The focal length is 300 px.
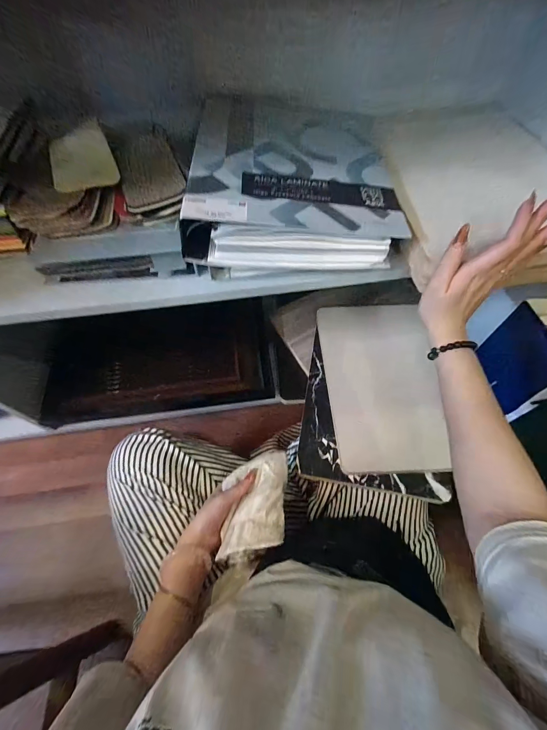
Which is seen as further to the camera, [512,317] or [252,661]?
[512,317]

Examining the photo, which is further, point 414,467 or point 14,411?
point 14,411

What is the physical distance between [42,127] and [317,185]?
0.470 m

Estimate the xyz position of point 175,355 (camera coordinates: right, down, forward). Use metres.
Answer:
(-0.199, -0.020, 0.614)

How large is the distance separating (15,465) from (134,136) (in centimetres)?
74.0

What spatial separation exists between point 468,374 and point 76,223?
0.511 meters

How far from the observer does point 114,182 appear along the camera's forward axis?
406 mm

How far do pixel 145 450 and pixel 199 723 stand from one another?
36.8cm

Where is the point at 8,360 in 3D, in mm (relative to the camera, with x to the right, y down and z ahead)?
(-478, -9, 547)

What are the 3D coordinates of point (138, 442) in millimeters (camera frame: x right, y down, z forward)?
(-225, 129, 507)

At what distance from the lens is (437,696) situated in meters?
0.168

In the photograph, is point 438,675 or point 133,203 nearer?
point 438,675

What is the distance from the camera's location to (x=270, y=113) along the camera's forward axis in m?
0.469

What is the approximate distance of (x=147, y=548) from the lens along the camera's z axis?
1.421ft

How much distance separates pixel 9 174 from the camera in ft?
1.309

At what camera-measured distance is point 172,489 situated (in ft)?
1.535

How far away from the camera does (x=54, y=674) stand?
1.321 feet

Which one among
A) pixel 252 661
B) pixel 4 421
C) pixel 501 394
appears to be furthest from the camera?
pixel 4 421

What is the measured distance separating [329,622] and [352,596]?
40 millimetres

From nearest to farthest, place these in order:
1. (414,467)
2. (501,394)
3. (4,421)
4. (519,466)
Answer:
(519,466)
(414,467)
(501,394)
(4,421)

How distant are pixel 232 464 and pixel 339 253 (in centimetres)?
39.0

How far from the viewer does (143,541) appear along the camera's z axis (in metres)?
0.434

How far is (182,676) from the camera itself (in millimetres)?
212
